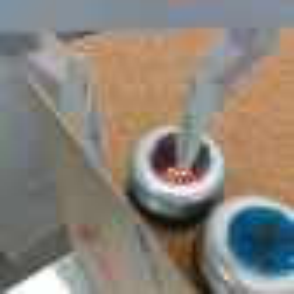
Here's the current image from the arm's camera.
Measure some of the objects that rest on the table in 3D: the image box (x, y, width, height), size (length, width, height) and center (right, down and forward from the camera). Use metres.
- silver bowl: [130, 126, 98, 94]; [0.063, 0.059, 0.041]; [0.021, 0.023, 0.261] m

